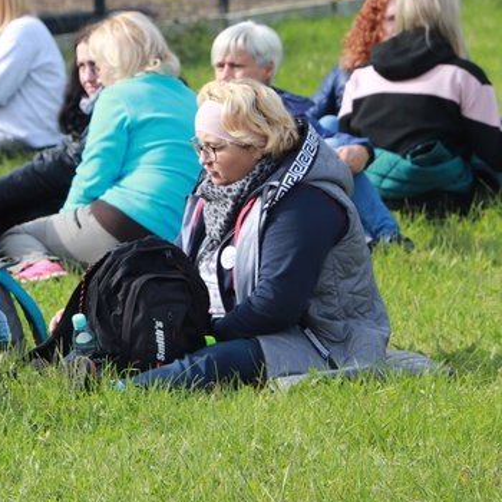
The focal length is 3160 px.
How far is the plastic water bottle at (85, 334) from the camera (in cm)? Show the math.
Edge pixels: (83, 313), (86, 356)
Real size: about 15.5 cm
Apparent size = sqrt((86 - 83)^2 + (356 - 313)^2) = 43 px
Depth = focal length * real size / apparent size = 3160 * 15.5 / 43 = 1139.1 cm
